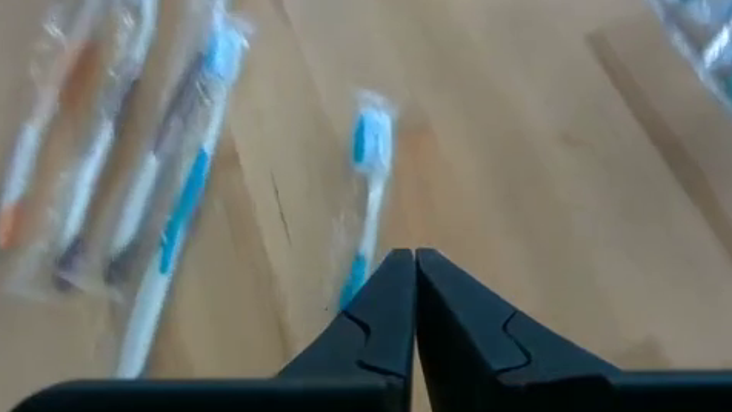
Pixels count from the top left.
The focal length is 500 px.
I'd like the distance from the camera to the surface at (618, 305). ~8 inches
Work out how far the loose brush at pixel (372, 146) is from the camera's viewpoint. ~9 inches
Find the distance between the surface at (471, 200) and the camera. ~9 inches
camera to the surface at (479, 222) distance pls ~9 inches
